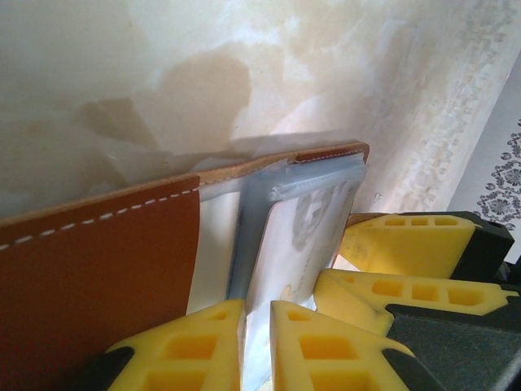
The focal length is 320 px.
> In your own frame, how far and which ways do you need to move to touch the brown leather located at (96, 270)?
31mm left, then 33mm up, then 21mm back
